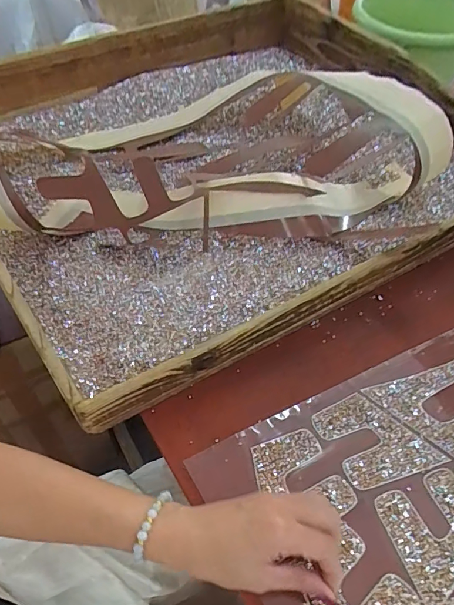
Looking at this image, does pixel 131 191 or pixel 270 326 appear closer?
pixel 270 326

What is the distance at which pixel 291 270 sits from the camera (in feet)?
1.858

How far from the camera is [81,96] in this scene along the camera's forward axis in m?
0.823

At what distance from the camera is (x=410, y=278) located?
60.5 centimetres

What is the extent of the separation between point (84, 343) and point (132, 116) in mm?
468

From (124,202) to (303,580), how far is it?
526 mm

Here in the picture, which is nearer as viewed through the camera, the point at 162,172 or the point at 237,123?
the point at 162,172

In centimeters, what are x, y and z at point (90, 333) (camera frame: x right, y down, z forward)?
(-15.3, 3.7, 48.5)

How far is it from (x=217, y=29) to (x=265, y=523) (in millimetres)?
876

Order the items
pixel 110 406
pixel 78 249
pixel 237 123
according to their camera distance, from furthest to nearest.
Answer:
pixel 237 123 > pixel 78 249 > pixel 110 406

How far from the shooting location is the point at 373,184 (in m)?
0.701

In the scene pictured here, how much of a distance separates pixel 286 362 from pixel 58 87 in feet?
2.031

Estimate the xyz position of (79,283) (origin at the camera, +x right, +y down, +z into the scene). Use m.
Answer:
(-0.177, -0.019, 0.531)

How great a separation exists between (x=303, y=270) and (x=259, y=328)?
0.418ft

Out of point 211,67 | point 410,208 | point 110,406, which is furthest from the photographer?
point 211,67

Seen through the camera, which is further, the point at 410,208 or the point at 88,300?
the point at 410,208

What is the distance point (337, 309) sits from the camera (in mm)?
552

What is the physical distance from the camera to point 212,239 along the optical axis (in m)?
0.591

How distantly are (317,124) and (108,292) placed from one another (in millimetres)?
494

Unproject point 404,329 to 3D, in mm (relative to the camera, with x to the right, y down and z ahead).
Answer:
(208, 37, 544)

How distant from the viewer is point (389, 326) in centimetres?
54.7

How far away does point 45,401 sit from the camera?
2.698 feet

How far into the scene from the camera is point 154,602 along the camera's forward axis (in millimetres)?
438
